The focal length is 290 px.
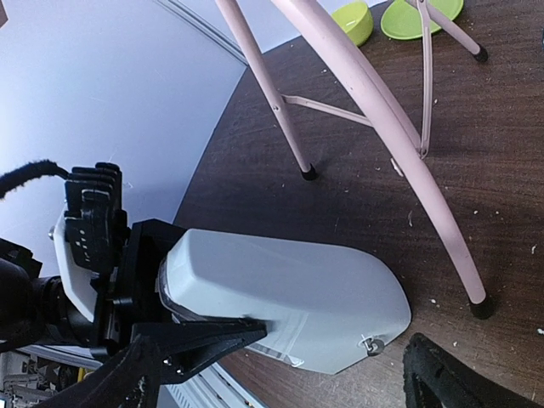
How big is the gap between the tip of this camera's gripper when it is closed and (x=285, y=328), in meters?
0.086

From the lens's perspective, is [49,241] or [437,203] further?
[49,241]

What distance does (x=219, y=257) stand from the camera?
157mm

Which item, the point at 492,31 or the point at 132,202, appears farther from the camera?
the point at 132,202

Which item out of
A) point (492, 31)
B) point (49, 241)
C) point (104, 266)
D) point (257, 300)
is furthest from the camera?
point (49, 241)

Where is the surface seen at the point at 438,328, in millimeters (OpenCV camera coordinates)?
(141, 110, 208)

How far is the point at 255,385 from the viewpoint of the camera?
31.7 cm

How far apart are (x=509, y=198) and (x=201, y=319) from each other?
268mm

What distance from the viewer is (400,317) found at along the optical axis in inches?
8.43

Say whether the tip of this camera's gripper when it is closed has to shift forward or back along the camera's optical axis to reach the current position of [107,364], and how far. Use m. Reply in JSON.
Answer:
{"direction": "back", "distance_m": 0.023}

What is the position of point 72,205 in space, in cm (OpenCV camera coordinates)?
(-8.7, 0.1, 10.2)

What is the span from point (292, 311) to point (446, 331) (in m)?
0.148

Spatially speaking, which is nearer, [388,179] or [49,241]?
[388,179]

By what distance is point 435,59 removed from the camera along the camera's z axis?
31.8cm

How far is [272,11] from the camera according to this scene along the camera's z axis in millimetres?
624

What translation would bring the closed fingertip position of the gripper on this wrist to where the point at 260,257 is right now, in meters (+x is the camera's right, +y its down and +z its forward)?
(-0.011, -0.020, 0.083)

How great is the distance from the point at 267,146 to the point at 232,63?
0.486 m

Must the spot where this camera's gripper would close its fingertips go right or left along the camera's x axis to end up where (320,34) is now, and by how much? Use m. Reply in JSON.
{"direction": "right", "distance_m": 0.018}

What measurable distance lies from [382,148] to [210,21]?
0.703 metres

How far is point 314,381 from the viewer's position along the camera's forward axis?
267 millimetres

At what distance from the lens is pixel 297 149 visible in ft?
1.088

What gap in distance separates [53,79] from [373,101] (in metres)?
0.747

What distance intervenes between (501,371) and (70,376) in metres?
1.114

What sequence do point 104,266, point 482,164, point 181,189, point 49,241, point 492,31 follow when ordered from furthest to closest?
point 181,189
point 49,241
point 492,31
point 482,164
point 104,266

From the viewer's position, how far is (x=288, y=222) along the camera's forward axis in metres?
0.401

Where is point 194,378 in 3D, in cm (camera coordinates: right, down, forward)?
(-13.4, 28.9, 39.8)

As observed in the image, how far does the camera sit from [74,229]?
0.345 feet
